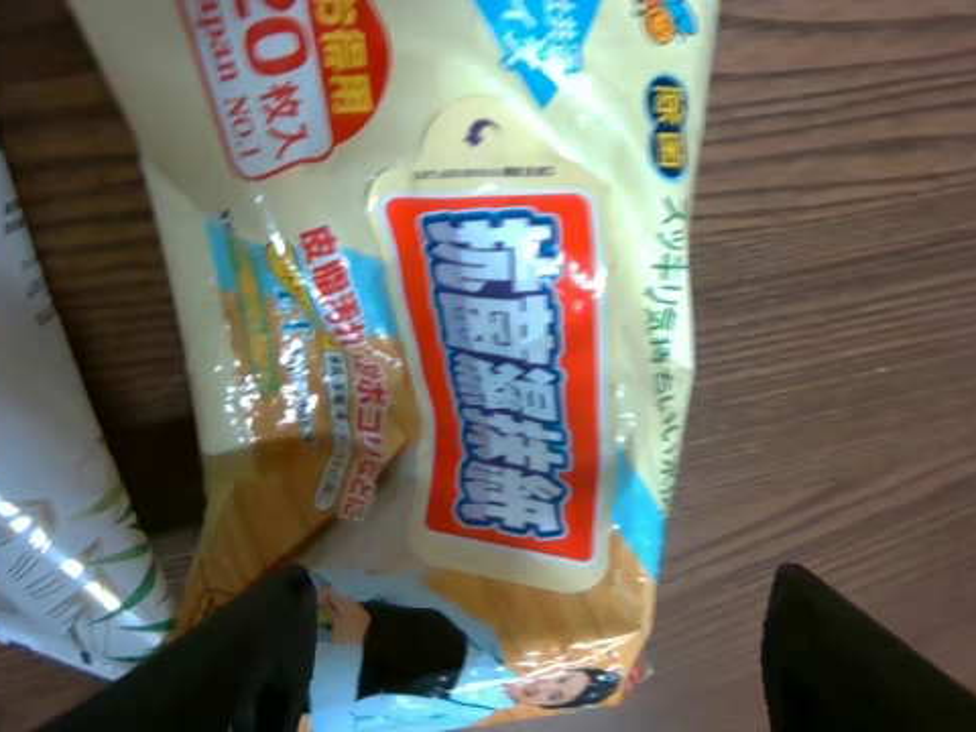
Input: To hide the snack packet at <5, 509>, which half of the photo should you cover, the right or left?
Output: left
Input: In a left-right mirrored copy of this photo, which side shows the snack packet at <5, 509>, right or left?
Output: right
